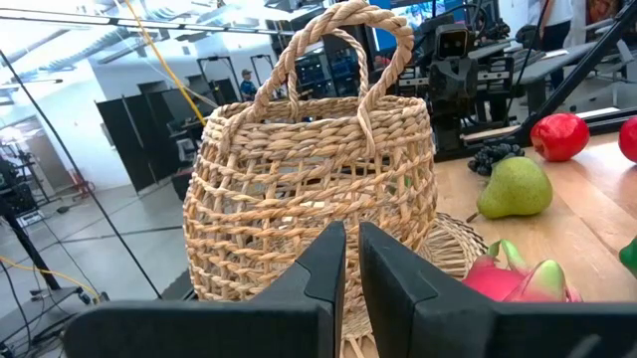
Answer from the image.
the flat woven disc near (458, 249) depth: 39 cm.
which nearer point (429, 22) or point (457, 290): Point (457, 290).
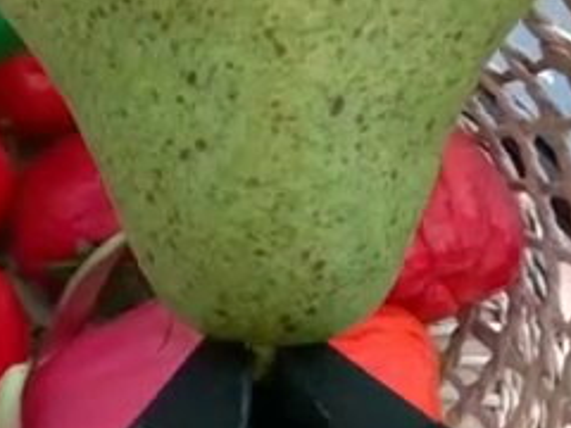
the green pear near (262, 17) depth: 7 cm.
which nearer point (96, 93) or point (384, 379): Point (96, 93).
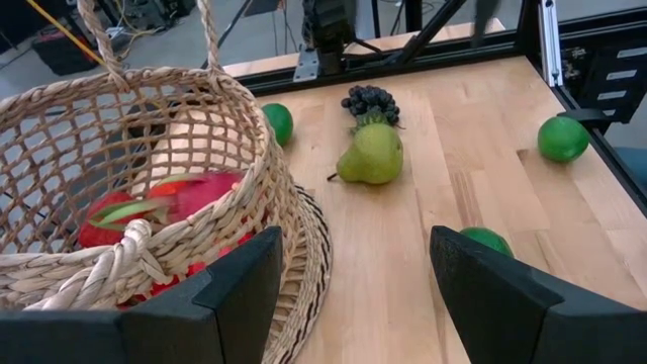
the pear near (373, 157) depth: 42 cm.
which nearer point (398, 40) or point (572, 71): Point (572, 71).
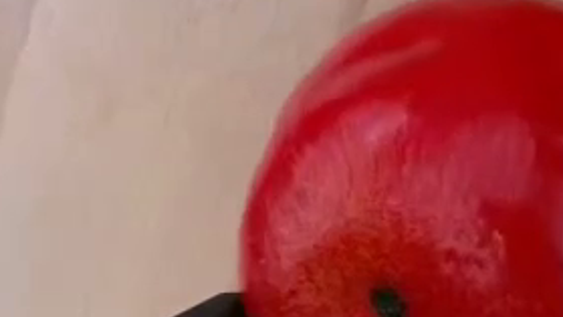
point (116, 184) depth: 19 cm.
which nearer the red apple near (483, 235) or point (65, 172): The red apple near (483, 235).
